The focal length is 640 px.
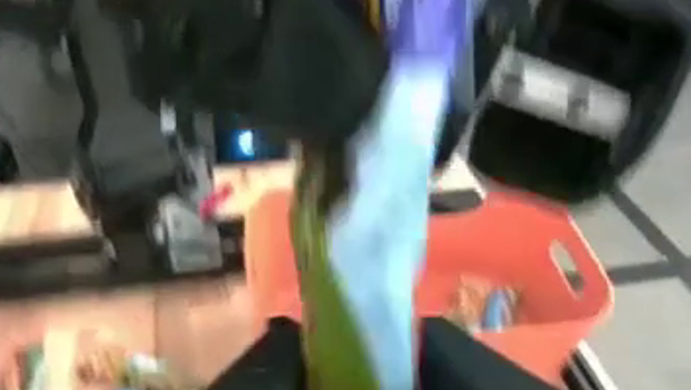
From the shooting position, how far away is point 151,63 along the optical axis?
135 mm

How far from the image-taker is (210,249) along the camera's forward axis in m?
0.631

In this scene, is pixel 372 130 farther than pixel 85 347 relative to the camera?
No

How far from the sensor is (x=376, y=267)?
0.283 feet

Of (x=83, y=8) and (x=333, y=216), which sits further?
(x=83, y=8)

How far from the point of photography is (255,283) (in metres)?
0.503

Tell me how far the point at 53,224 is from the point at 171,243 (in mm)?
156

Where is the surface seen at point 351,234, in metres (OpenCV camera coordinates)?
(0.001, 0.005, 0.086)

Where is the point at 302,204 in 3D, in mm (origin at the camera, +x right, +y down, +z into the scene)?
(-6, 2, 92)

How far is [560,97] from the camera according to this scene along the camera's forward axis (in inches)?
6.68

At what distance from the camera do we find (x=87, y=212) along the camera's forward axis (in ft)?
1.854

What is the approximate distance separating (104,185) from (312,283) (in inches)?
19.03

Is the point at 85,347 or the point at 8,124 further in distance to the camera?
the point at 8,124

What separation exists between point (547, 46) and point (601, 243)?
1994 millimetres

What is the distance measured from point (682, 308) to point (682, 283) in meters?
0.111

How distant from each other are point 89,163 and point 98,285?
0.147 m

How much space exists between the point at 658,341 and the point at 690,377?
119mm

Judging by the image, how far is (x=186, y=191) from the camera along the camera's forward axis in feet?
2.104

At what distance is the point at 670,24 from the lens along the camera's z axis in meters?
0.168

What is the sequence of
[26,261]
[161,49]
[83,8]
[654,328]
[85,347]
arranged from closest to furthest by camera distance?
[161,49], [83,8], [85,347], [26,261], [654,328]

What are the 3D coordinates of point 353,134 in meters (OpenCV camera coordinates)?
(0.001, -0.008, 0.087)

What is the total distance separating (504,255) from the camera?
61.6 cm

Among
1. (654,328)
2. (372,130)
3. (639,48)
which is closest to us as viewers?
(372,130)
